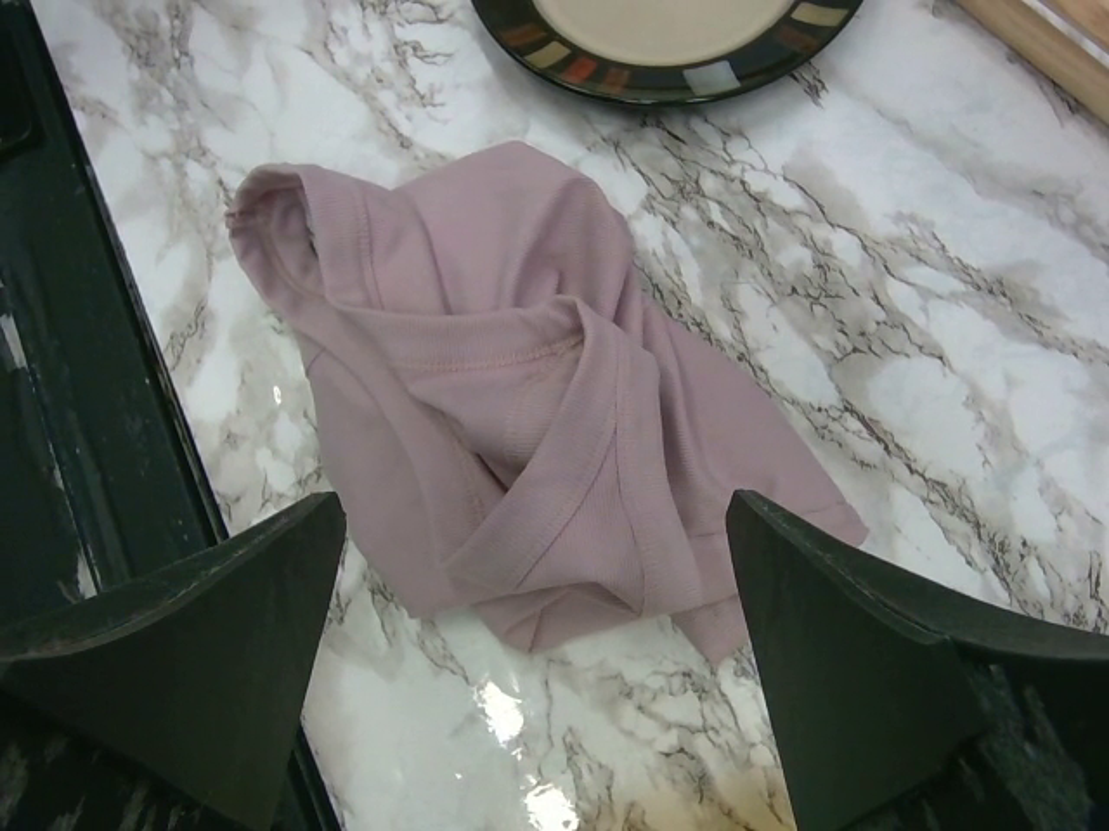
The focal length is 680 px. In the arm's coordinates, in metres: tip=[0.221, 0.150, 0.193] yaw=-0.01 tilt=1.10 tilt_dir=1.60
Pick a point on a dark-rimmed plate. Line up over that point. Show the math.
Dark-rimmed plate: pixel (806, 26)
Going straight down, the gripper lands at: (567, 536)
Offset right in the image ~ 0.122 m
Offset up in the image ~ 0.256 m
Image right, in the arm's axes = (cos(yaw), sin(yaw)) = (cos(-0.01), sin(-0.01)) = (1.000, -0.010)
Image up, in the arm's axes = (-sin(yaw), cos(yaw)) = (0.010, 1.000)
Move = offset right * image right + offset up * image up = 0.122 * (1.000, -0.010) + 0.256 * (0.010, 1.000) = (0.125, 0.255) m
Target = tip + move = (0.221, 0.150) + (0.125, 0.255) = (0.346, 0.405) m
Distance to move = sqrt(0.125**2 + 0.255**2) = 0.284 m
Lined up before the move (within 0.02 m)? 0.284 >= 0.02, so no
